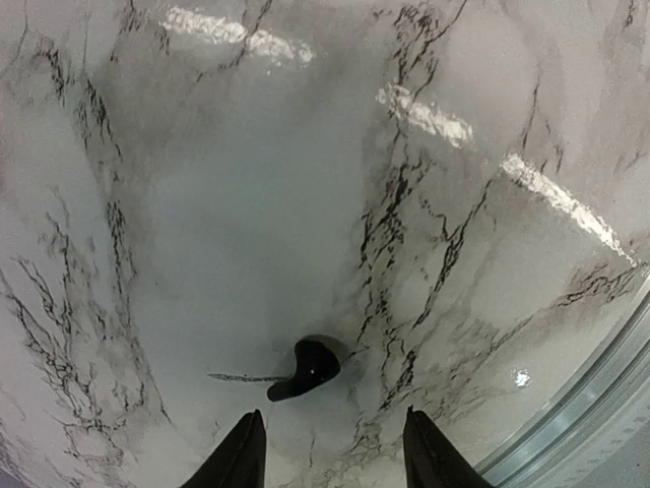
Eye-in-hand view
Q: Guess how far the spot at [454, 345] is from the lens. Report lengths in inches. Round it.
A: 4 inches.
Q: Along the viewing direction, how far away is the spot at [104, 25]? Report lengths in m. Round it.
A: 0.06 metres.
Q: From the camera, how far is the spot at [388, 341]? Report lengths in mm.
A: 103 millimetres.
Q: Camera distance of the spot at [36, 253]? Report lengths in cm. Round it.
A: 9 centimetres.
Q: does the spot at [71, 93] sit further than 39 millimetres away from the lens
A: Yes.
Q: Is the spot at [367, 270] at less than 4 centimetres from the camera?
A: No.
